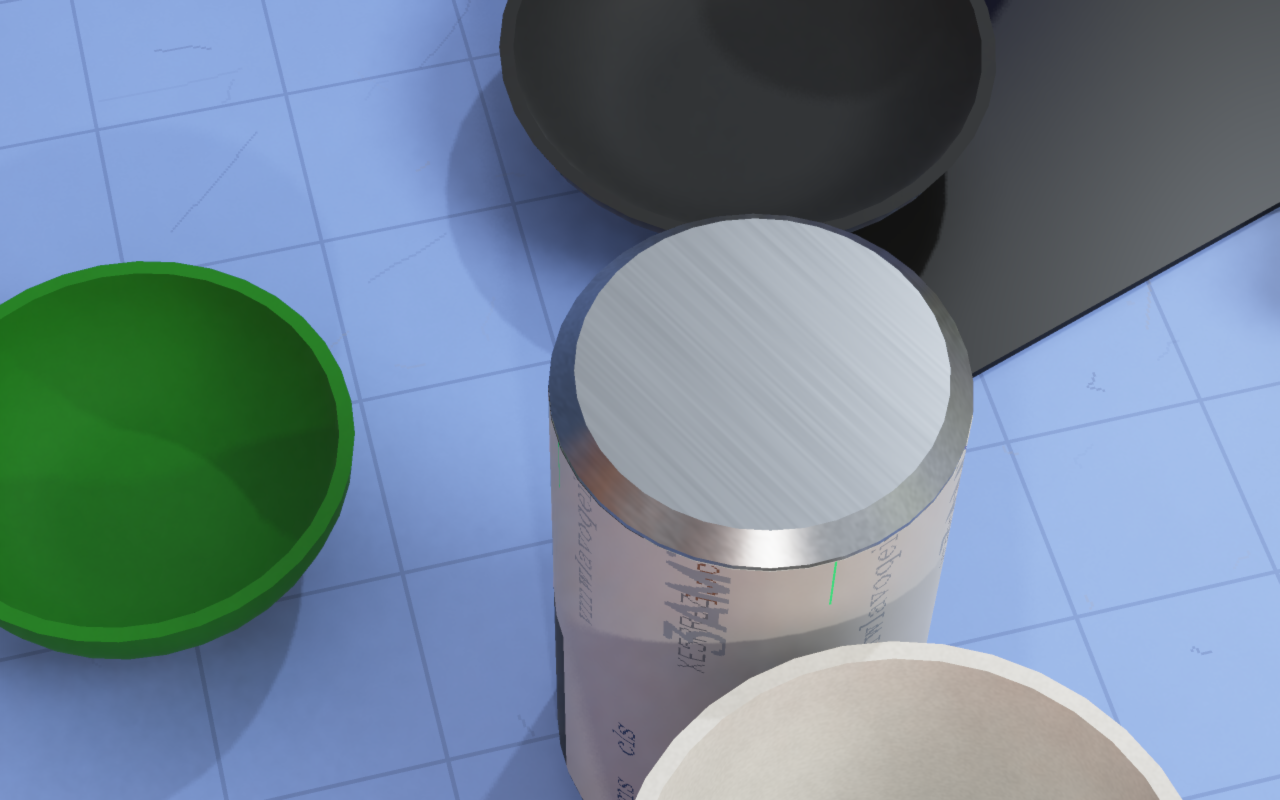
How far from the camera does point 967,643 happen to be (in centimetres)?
53.8

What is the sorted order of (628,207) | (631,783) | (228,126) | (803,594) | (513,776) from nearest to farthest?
(803,594), (631,783), (513,776), (628,207), (228,126)

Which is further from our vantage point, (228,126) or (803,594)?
(228,126)

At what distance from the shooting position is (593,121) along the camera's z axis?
59.9 cm

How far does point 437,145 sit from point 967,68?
116 mm

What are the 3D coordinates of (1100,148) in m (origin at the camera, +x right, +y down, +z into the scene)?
(0.100, -0.055, 0.604)

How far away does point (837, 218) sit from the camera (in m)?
0.578

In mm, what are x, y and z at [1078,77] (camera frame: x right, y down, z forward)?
(97, -72, 615)

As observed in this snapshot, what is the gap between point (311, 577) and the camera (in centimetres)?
54.5

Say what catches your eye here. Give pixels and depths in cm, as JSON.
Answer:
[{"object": "bowl", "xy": [749, 102], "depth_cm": 60.5}]

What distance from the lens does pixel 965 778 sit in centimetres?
44.5

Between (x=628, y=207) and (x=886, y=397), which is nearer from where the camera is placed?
(x=886, y=397)

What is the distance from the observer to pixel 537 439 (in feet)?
1.848

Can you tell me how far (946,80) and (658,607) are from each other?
205 millimetres

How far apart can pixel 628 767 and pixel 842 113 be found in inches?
7.12

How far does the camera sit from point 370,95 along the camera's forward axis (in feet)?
2.009

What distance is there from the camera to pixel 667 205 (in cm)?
58.6

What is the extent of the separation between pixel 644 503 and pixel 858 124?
208 mm
